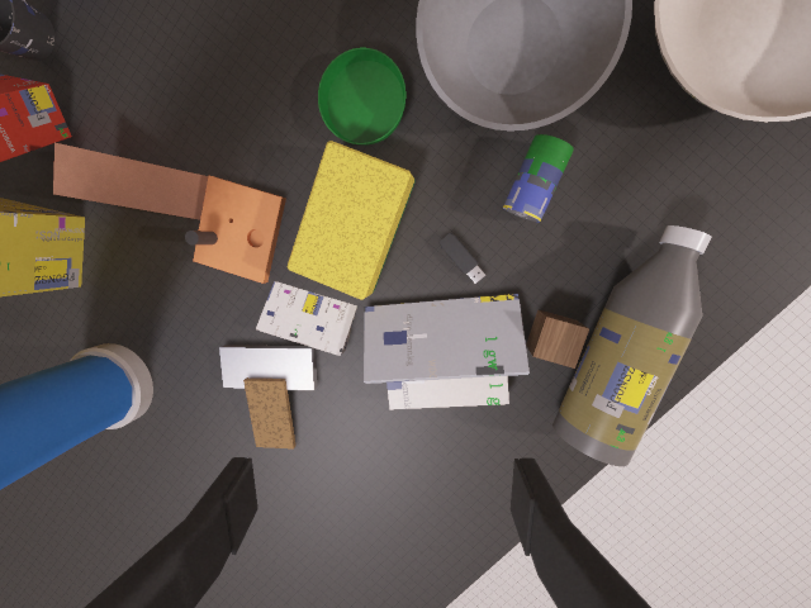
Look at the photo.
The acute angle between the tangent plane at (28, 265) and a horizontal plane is 90 degrees.
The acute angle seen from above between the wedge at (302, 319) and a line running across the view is 15 degrees.
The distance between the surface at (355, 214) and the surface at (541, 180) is 0.151 meters.
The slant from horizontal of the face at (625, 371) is 24 degrees.
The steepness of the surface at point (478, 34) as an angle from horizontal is 0 degrees.
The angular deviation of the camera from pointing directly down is 12 degrees.
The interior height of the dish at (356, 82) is 0.014 meters.
